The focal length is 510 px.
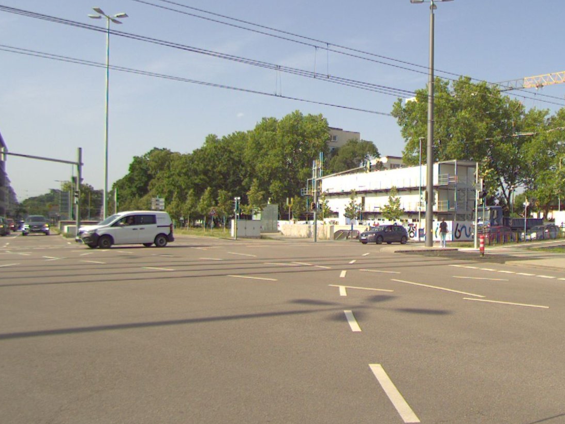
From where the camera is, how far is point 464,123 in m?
65.4

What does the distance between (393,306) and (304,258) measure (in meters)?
9.19

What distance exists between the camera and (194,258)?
17360 mm

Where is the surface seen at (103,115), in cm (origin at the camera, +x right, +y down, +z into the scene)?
(-1148, -604, 3540)

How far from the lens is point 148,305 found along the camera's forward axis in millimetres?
8323

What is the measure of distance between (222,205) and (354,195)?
20519 mm

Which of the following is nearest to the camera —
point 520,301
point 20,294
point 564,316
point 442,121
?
point 564,316

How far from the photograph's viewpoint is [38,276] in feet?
39.5

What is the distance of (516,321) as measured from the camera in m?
7.21

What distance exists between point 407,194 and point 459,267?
4849cm

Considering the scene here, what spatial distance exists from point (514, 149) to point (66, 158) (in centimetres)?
5628

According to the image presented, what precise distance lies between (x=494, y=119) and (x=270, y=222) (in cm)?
3680

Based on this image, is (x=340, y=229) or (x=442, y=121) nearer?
(x=340, y=229)

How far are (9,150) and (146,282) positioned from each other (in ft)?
99.2

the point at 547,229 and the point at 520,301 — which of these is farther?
the point at 547,229

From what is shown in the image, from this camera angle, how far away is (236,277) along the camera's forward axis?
11.9 meters

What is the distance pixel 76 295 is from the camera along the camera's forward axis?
9.42 m

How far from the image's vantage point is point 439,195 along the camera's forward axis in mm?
57628

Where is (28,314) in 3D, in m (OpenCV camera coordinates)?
(-3.49, 1.38, 7.67)

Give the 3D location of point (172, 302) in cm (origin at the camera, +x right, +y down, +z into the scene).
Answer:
(-177, 142, 864)

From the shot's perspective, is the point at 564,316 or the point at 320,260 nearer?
the point at 564,316

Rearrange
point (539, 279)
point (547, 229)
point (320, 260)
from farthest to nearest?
point (547, 229)
point (320, 260)
point (539, 279)

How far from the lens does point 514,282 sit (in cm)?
1118
